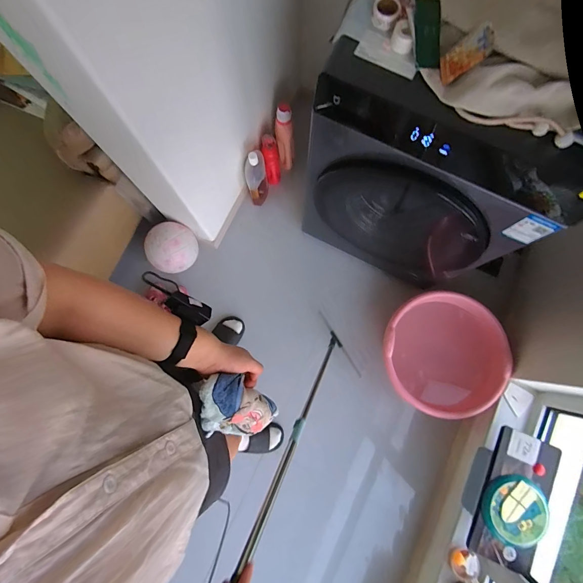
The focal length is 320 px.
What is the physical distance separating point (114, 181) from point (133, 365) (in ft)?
2.90

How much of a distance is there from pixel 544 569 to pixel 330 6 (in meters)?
2.26

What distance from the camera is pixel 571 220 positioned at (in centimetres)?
64.8

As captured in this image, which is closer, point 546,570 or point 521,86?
point 521,86

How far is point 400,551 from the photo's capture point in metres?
1.37

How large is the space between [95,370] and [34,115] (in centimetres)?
110.8

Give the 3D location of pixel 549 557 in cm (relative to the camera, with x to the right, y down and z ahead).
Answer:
(89.8, 92.6, 110.4)

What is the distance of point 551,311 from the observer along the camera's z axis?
4.803ft

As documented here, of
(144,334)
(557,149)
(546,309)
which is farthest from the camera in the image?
(546,309)

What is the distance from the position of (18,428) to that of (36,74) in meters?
0.68

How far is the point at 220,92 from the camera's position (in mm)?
880

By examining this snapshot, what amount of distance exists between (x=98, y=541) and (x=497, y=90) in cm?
81.6

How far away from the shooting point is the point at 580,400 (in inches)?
38.64

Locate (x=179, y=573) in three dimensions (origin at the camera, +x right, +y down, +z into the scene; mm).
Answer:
(-433, 1093, 1230)

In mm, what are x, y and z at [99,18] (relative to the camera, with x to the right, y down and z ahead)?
(-327, -465, 540)

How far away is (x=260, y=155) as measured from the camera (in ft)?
4.19

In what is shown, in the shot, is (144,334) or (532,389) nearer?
(144,334)

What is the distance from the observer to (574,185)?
1.984 ft

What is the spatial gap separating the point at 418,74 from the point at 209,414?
2.430ft

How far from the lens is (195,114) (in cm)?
86.9

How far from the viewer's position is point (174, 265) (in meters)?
1.27

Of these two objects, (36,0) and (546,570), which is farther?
(546,570)

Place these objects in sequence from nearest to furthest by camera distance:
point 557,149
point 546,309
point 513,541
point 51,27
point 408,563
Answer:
point 51,27 < point 557,149 < point 513,541 < point 408,563 < point 546,309
